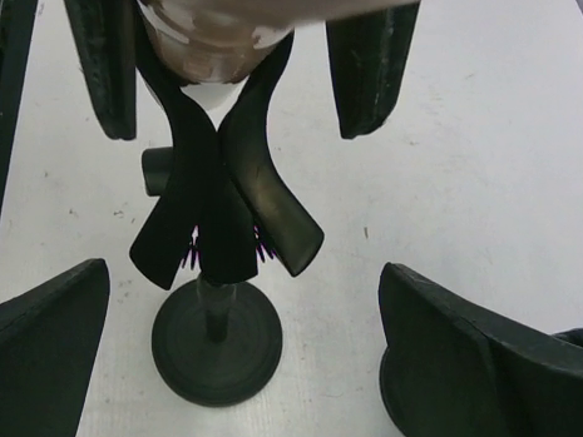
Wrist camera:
Operator: Judging by depth only, is point (488, 93) nearer to the viewer than point (232, 129)?
Robot: no
Operator: how much deeper in the frame is point (561, 268) than point (260, 104)
Use cm.
Robot: 38.0 centimeters
Operator: Work out how far point (89, 347) is from the camera's viewpoint. Use cm.
Robot: 13.0 centimeters
Operator: distance from camera to point (507, 372), in cm?
Robot: 8.0 centimeters
Operator: Point (201, 154) closer than 8 centimeters to the lens?
Robot: no
